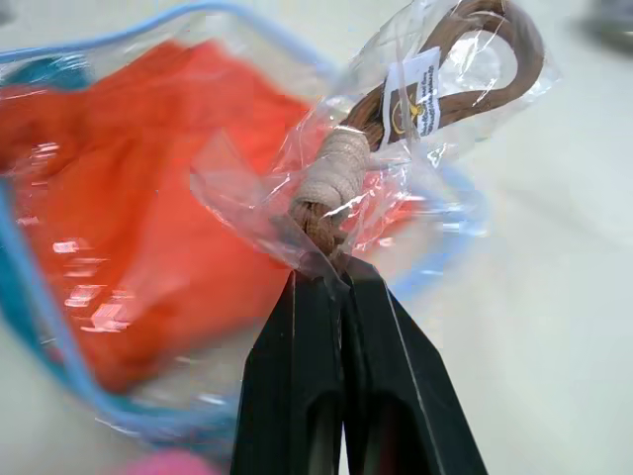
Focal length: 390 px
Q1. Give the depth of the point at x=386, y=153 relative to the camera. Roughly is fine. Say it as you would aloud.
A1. Four inches

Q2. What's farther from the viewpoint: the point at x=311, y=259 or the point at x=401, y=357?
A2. The point at x=311, y=259

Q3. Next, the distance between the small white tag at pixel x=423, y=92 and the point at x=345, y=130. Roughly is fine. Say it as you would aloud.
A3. One inch

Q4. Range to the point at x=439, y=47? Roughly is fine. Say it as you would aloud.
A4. Four inches

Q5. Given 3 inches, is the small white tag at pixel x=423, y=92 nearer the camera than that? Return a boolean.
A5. False

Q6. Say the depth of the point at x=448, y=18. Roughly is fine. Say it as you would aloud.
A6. Four inches

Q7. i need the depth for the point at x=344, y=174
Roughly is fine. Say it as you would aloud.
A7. Four inches

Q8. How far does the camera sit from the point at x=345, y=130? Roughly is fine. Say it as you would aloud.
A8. Four inches

